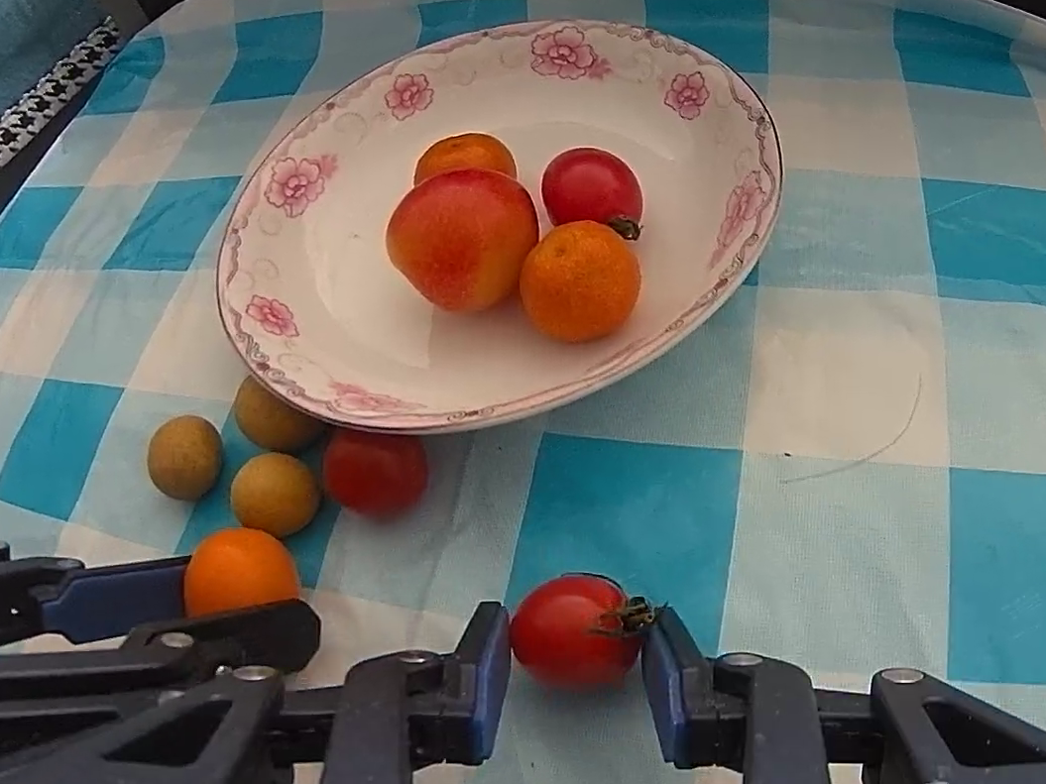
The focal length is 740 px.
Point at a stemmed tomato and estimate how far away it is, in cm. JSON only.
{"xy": [578, 631], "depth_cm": 13.5}
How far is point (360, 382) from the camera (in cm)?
21.0
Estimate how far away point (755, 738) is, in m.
0.077
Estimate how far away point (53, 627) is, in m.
0.146
